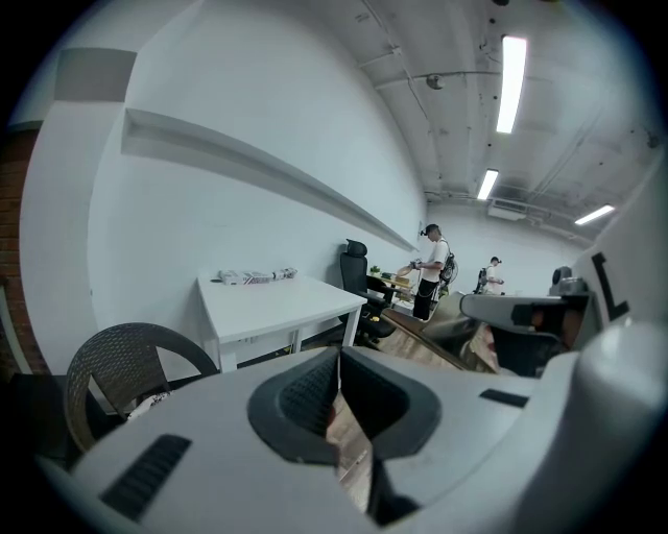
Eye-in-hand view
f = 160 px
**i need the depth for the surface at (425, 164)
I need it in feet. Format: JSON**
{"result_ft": 8.9}

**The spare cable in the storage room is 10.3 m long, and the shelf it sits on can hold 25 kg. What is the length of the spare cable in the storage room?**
10.3 m

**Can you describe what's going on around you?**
I'm in a bright white room with a pale ceiling, where a white table stands against the wall with a few items on it. A woven-backed chair is to the left and a black office chair is beyond the table. Further back, a person in a white top and dark cap stands near the wall, with another figure in white beyond.

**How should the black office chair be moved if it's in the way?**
Hold it firmly by the backrest or frame and push it slowly, checking that nobody is in its path.

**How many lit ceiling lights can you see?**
I can see three lit ceiling lights.

